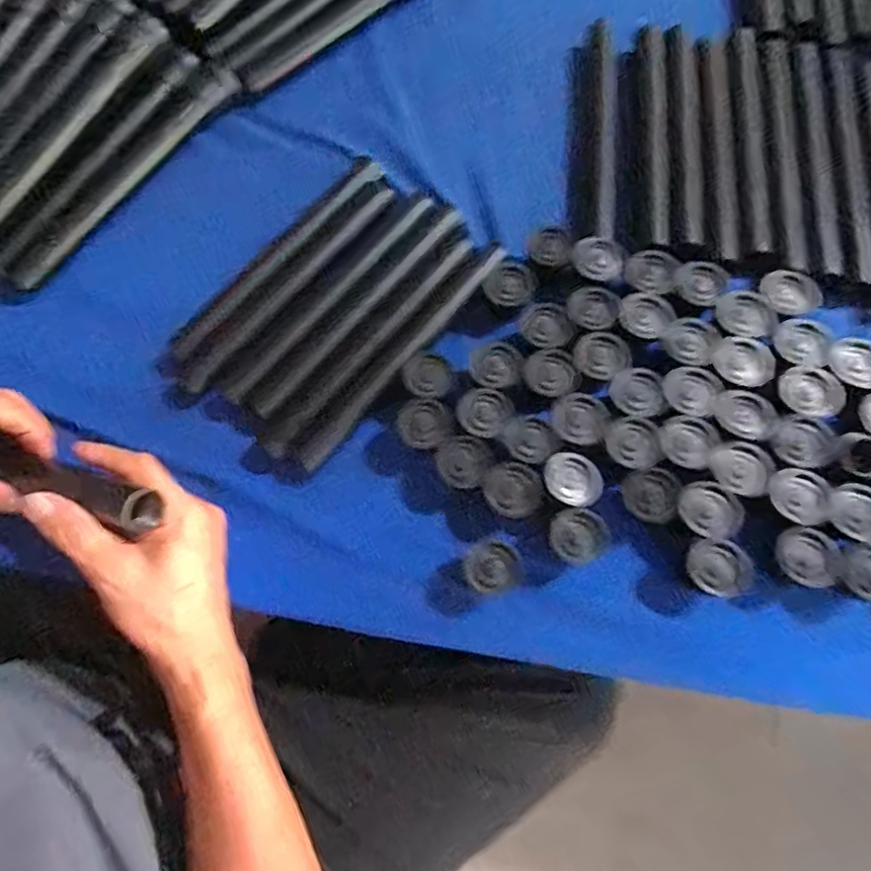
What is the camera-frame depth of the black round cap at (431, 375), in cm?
40.6
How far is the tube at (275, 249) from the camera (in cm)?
46.1
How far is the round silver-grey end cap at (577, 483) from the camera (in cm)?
37.1
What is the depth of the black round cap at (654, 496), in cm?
36.2
